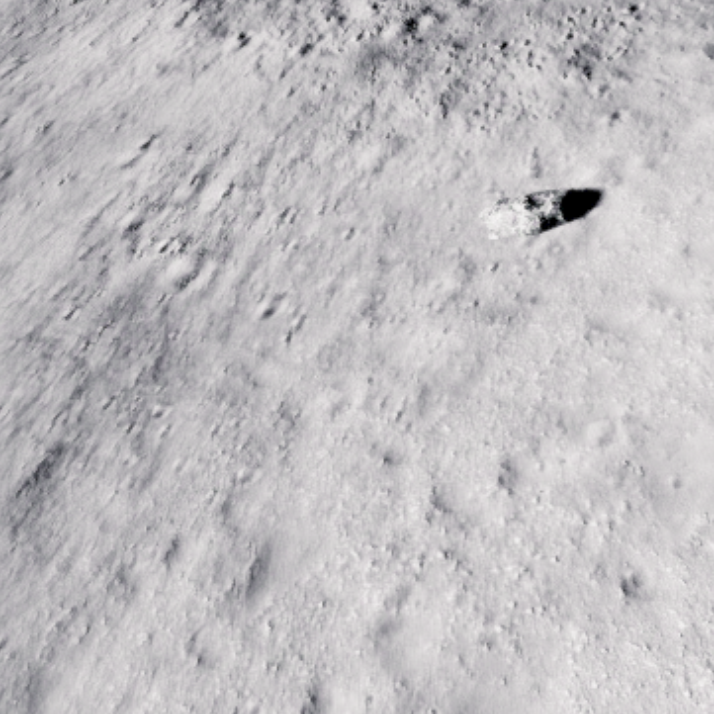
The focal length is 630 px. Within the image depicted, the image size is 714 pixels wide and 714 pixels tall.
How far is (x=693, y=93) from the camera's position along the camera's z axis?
14.6 m

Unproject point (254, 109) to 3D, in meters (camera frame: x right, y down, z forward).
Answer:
(-3.91, -9.27, 23.68)

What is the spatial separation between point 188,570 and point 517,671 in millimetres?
5672

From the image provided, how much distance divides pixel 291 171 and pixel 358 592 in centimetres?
1416

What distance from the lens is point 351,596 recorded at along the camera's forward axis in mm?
8971

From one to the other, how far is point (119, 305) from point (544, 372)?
12.4 meters

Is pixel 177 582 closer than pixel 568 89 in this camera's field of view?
Yes

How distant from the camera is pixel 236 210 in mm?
19217

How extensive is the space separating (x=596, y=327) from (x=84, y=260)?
1620 centimetres

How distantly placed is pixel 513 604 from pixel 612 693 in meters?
1.46

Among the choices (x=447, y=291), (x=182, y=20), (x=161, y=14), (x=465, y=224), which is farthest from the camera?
(x=161, y=14)

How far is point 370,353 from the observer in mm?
12858

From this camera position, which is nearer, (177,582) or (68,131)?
(177,582)

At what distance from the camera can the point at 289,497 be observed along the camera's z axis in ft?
35.6

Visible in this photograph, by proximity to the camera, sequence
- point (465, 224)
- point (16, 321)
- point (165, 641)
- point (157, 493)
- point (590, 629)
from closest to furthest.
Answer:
1. point (590, 629)
2. point (165, 641)
3. point (157, 493)
4. point (465, 224)
5. point (16, 321)

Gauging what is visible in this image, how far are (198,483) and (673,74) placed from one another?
14368mm

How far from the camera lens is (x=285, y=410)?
41.3 ft

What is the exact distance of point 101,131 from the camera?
2696cm

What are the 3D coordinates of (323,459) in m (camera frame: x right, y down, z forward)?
(-0.62, 1.83, 11.19)

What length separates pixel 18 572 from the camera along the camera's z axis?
11.9 meters

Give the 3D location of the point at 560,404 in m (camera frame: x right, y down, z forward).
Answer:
(3.14, 0.74, 10.02)

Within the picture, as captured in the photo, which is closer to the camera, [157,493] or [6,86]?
[157,493]

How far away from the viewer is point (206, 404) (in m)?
13.7
